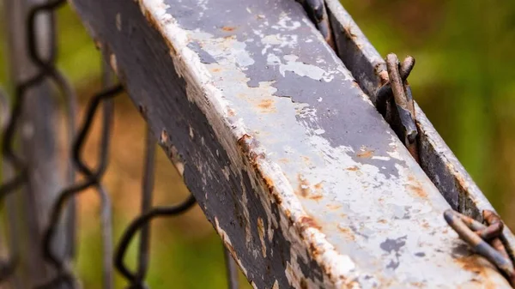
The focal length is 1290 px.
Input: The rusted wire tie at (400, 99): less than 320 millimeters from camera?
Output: No.
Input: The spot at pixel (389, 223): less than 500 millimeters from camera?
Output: Yes.
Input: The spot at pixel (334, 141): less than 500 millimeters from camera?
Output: Yes.
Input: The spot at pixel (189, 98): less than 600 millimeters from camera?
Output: Yes.
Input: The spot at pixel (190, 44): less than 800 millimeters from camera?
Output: Yes.
